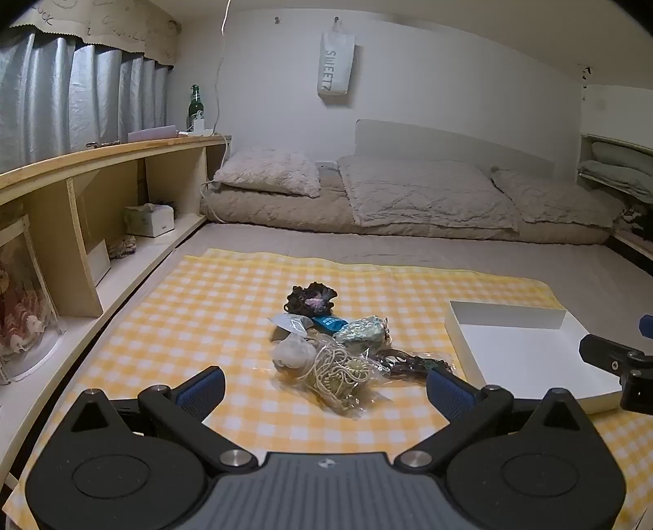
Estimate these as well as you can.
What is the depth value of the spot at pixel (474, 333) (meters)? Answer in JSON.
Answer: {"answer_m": 0.523}
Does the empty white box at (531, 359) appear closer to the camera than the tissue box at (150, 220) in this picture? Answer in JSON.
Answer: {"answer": true}
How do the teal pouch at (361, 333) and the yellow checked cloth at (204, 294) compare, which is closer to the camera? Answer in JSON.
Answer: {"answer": "teal pouch"}
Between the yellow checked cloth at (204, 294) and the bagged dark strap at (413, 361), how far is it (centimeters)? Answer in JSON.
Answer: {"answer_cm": 41.6}
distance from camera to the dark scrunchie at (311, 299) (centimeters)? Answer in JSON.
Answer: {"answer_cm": 54.2}
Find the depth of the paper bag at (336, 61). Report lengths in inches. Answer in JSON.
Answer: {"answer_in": 41.9}
